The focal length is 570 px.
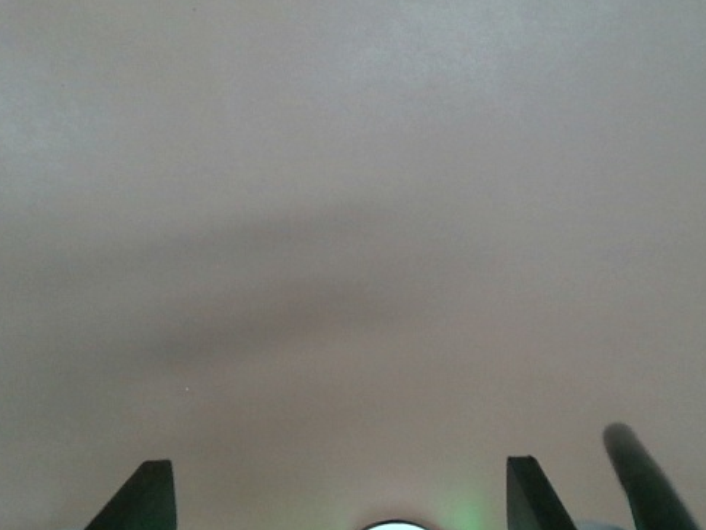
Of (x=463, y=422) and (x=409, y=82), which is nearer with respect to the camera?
(x=409, y=82)

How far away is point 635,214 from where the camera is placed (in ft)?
2.06

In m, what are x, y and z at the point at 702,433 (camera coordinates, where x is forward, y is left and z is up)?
(0.696, -0.446, -0.215)

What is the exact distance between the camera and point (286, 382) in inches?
27.81

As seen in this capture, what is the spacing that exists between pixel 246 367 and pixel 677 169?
0.56 meters

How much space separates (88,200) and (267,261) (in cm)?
21.6

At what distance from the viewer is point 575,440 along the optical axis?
70.8 cm

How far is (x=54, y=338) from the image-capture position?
2.316 feet

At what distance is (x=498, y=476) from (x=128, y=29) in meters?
0.69

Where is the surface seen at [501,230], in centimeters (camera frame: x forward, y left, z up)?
(64.1, -17.1, 3.9)

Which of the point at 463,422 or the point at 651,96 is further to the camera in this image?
the point at 463,422

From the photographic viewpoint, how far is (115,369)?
0.71 m

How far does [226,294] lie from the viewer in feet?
2.23

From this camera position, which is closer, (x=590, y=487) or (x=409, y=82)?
(x=409, y=82)

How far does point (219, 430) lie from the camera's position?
28.70 inches

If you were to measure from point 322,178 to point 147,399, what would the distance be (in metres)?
0.36

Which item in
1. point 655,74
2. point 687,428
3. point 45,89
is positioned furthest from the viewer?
point 687,428

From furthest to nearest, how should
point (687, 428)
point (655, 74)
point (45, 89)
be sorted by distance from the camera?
point (687, 428) > point (45, 89) > point (655, 74)

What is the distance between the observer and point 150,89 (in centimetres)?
62.0

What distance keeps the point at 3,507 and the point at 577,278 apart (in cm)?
80.5

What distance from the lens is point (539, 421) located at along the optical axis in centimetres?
70.3

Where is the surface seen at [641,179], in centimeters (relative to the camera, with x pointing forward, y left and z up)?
(61.7, -32.5, 9.6)

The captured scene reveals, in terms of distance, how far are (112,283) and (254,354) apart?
18.8 centimetres
